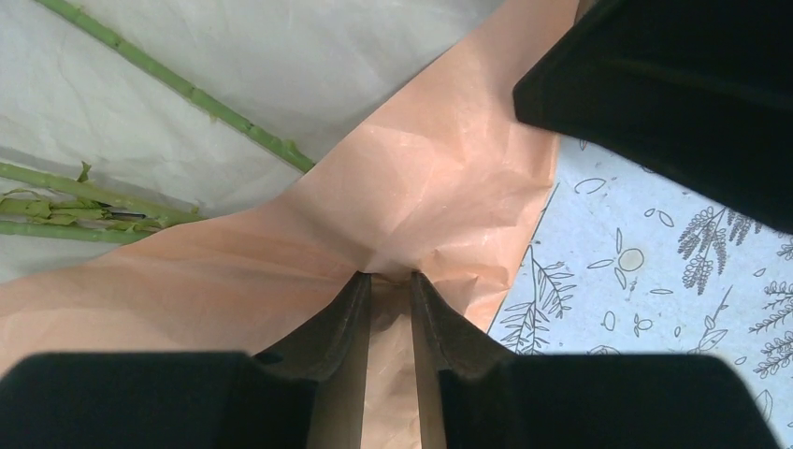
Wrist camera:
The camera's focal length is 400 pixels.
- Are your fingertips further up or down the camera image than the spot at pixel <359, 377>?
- In the camera image, the fingertips appear further up.
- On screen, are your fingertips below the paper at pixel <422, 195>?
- Yes.
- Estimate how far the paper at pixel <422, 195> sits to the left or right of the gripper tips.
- I'd say 1.0 cm right.
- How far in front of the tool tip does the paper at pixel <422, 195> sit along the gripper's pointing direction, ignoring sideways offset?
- It's 1.3 cm.
